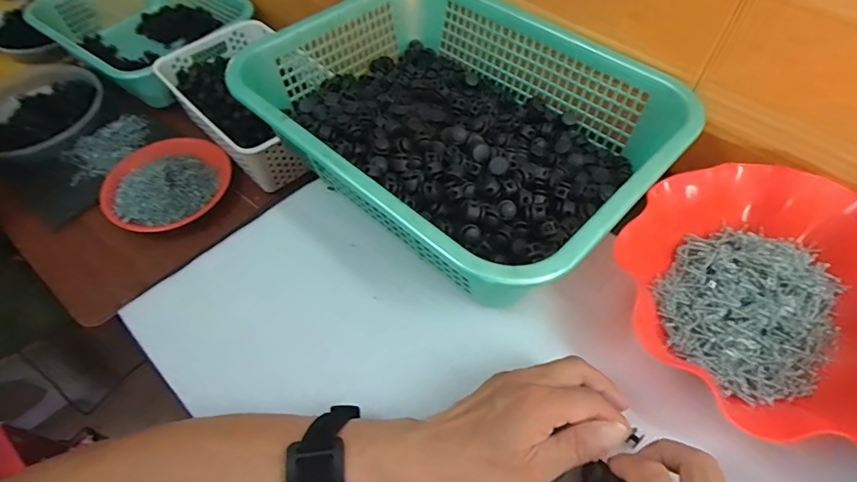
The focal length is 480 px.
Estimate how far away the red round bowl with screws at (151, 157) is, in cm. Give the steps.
Opposite edges: (104, 216), (227, 154)
Real size: about 22.7 cm
Size in the image = sqrt((227 - 104)^2 + (216 - 154)^2) = 138 px
Depth = focal length * real size / size in the image = 480 * 22.7 / 138 = 79.0 cm
